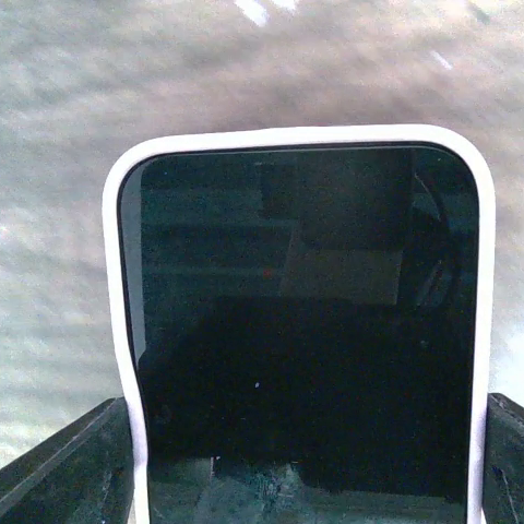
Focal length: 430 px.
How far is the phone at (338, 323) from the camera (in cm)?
8.6
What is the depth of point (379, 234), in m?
0.082
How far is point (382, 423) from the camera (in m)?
0.085
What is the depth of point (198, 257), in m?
0.085
